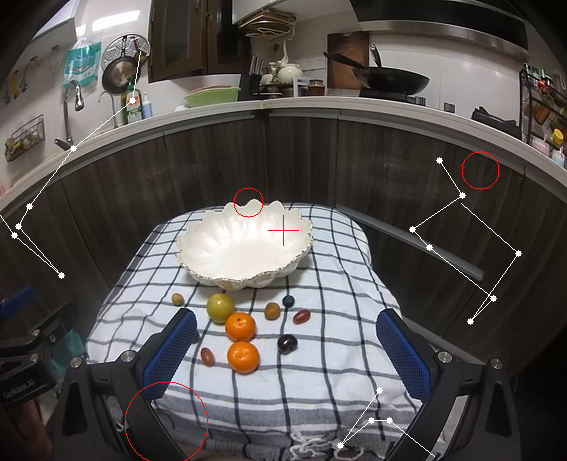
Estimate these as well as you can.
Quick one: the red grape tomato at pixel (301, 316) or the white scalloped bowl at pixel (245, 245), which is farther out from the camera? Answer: The white scalloped bowl.
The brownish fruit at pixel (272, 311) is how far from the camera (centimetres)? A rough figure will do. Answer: 33 centimeters.
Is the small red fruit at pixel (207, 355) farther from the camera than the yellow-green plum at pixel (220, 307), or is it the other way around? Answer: The yellow-green plum.
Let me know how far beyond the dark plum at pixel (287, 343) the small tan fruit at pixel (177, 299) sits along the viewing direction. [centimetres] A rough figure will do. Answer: 8 centimeters.
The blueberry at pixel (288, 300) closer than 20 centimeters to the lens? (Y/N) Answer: N.
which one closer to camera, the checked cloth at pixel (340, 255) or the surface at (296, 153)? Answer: The checked cloth at pixel (340, 255).
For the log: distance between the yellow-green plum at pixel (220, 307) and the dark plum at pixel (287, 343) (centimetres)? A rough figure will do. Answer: 12 centimeters.
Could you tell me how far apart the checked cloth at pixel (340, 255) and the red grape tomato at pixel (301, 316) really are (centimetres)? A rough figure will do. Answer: 18 centimeters.
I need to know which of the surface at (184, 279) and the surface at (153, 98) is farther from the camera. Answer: The surface at (153, 98).
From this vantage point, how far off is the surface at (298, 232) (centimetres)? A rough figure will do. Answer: 48 centimeters.
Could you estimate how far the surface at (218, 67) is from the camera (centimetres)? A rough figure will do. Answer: 103 centimeters.
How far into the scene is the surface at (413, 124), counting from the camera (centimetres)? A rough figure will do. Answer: 45 centimeters.
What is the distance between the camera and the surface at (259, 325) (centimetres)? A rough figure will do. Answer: 33 centimeters.
